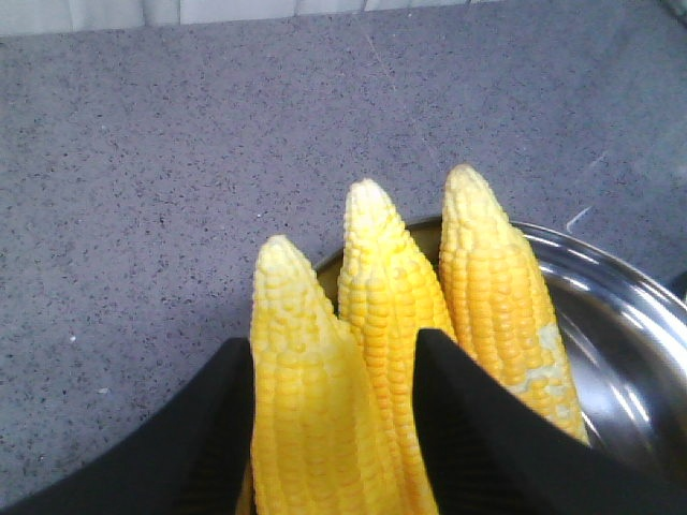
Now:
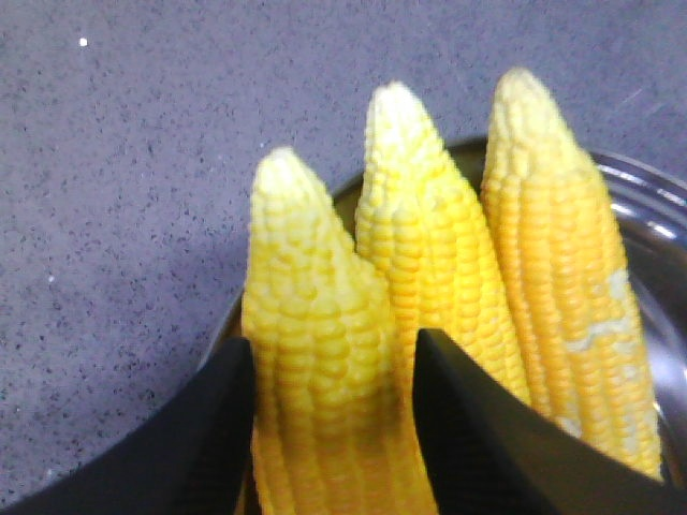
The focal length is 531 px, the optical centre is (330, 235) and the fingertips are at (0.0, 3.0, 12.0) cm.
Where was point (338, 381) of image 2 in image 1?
[323, 415]
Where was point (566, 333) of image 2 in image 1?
[507, 378]
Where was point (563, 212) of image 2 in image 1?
[500, 279]
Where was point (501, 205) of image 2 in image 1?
[453, 273]
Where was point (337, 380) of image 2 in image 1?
[322, 415]
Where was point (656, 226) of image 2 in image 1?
[572, 280]
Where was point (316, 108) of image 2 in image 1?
[306, 182]
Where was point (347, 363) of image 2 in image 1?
[329, 401]
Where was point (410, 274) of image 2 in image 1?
[380, 329]
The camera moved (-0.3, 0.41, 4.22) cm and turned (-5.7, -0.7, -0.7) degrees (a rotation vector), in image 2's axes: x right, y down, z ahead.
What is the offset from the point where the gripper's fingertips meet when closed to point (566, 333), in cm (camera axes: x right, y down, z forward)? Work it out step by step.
In image 1: (507, 378)
Lens distortion: small
Corrected for the turn = (507, 378) rotated by (5.7, 0.7, 0.7) degrees = (509, 325)
Shift in x = 509 - 566 = -57 px
Pixels from centre = 509 - 330 = 179 px
Depth = (focal length * move right - pixels from centre * move ahead) / shift = (531 * (-0.3) - 179 * 4.22) / (-57) = (-159.3 - 755.38) / (-57) = -914.68 / (-57) = 16.0 cm
Right of the camera = (x - centre x) * depth / focal length = (566 - 330) * 16.0 / 531 = 7.1 cm
Down from the camera = (y - centre y) * depth / focal length = (333 - 235) * 16.0 / 531 = 3.0 cm
From the fingertips = (right, down, depth) - fingertips = (7.1, 3.0, 16.0) - (0.0, 3.0, 12.0) = (7.1, 0.0, 4.0) cm
Between the fingers? no
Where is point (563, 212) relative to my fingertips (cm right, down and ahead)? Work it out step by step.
In image 1: (500, 279)
Lens distortion: small
Corrected for the turn = (500, 279) rotated by (5.7, 0.7, 0.7) degrees = (506, 228)
Shift in x = 506 - 563 = -57 px
Pixels from centre = 506 - 330 = 176 px
Depth = (focal length * move right - pixels from centre * move ahead) / shift = (531 * (-0.3) - 176 * 4.22) / (-57) = (-159.3 - 742.72) / (-57) = -902.02 / (-57) = 15.8 cm
Right of the camera = (x - centre x) * depth / focal length = (563 - 330) * 15.8 / 531 = 6.9 cm
Down from the camera = (y - centre y) * depth / focal length = (212 - 235) * 15.8 / 531 = -0.7 cm
From the fingertips = (right, down, depth) - fingertips = (6.9, -0.7, 15.8) - (0.0, 3.0, 12.0) = (6.9, -3.7, 3.8) cm
Between the fingers? no
